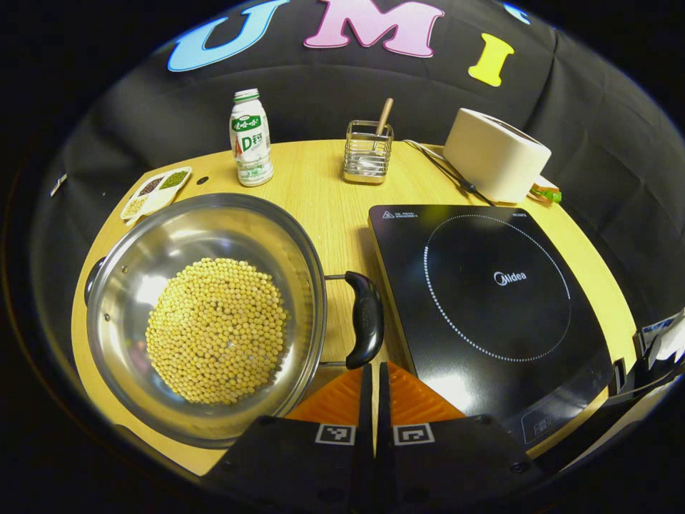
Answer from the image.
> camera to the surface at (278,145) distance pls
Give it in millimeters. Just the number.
498
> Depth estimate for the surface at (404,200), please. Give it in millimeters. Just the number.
355
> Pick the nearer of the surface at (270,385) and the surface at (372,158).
surface at (270,385)
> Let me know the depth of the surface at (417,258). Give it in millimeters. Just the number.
209
